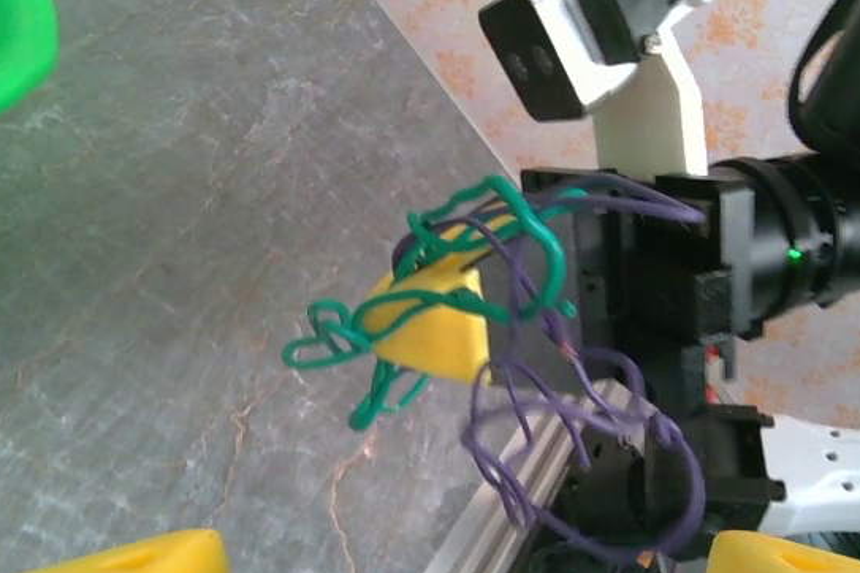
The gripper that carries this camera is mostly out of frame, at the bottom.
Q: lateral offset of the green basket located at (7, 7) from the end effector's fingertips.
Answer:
18.3 centimetres left
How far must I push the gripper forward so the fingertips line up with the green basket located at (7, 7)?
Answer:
20.3 centimetres
